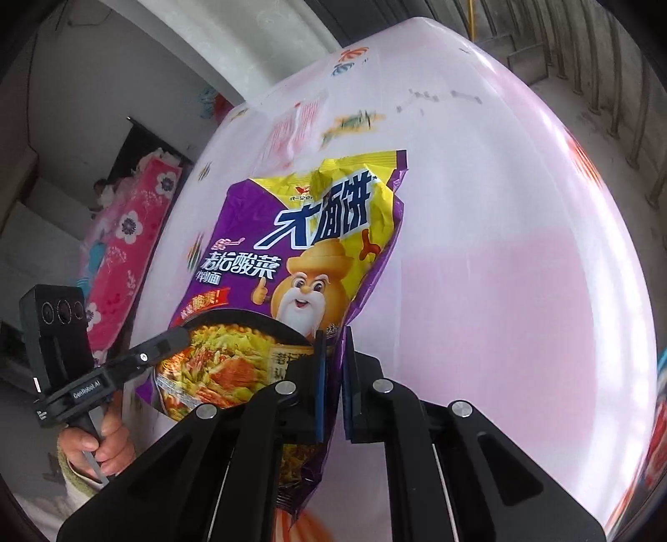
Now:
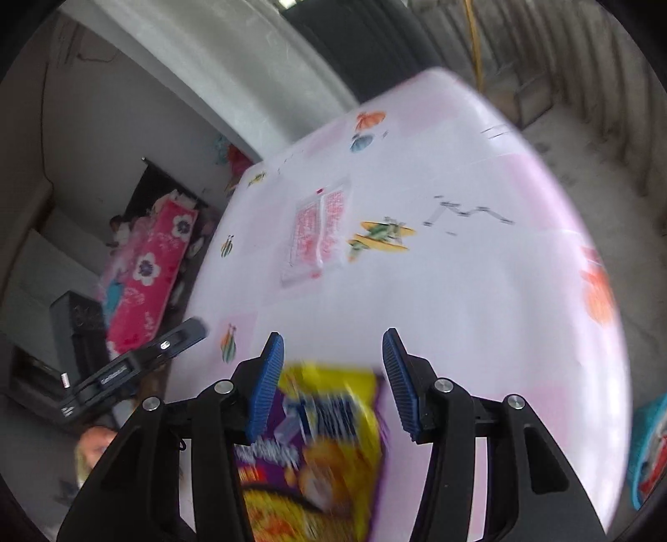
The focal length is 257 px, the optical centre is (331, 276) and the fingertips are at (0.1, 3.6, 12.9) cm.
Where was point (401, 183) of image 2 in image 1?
[376, 87]
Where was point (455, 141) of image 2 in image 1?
[432, 57]
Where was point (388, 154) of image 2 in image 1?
[367, 72]
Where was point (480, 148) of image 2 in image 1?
[456, 59]
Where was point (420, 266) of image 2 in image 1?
[391, 137]
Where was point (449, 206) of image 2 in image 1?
[422, 95]
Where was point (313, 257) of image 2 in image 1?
[285, 151]
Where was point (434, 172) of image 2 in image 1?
[409, 76]
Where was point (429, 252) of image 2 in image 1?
[399, 129]
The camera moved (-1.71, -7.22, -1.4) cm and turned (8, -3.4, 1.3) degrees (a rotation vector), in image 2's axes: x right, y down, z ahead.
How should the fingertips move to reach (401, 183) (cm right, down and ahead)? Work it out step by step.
In image 1: (376, 87)
Lens distortion: too large to triangulate
Depth ≈ 25.4 cm
Right of the camera ≈ 7.5 cm
Down from the camera ≈ -10.0 cm
From the fingertips = (right, down, depth) - fingertips = (7.5, -10.0, 25.4) - (0.1, 3.6, 12.9) = (7.4, -13.6, 12.5) cm
Between the fingers? no
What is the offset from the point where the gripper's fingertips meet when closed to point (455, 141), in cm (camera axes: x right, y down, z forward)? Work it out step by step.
In image 1: (432, 57)
Lens distortion: too large to triangulate
Depth ≈ 23.3 cm
Right of the camera ≈ 13.8 cm
Down from the camera ≈ -15.0 cm
From the fingertips = (right, down, depth) - fingertips = (13.8, -15.0, 23.3) - (0.1, 3.6, 12.9) = (13.7, -18.6, 10.4) cm
Between the fingers? no
